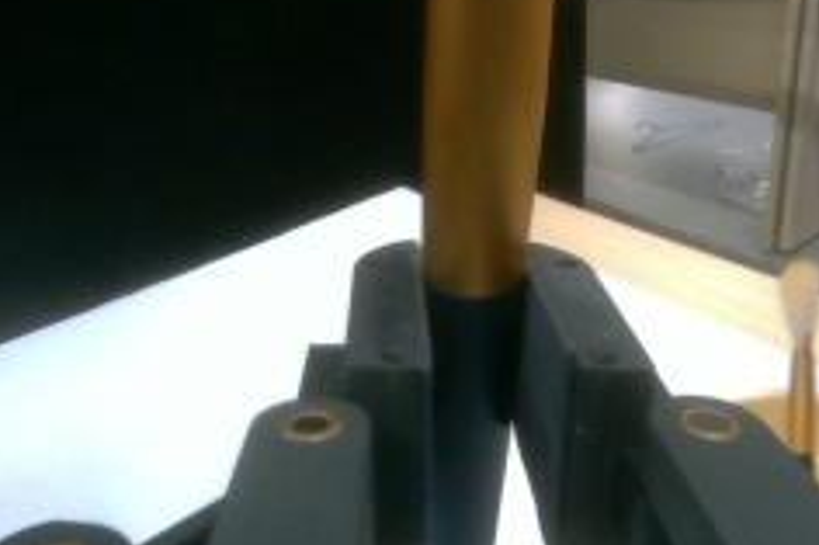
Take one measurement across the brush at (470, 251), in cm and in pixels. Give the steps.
True span ≈ 1.2 cm
Edge pixels: (424, 249), (524, 254)
Span in the image = √((524 − 424)² + (254 − 249)²) = 100 px
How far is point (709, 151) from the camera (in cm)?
226.7
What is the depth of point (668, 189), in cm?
208.5
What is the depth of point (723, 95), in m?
1.703
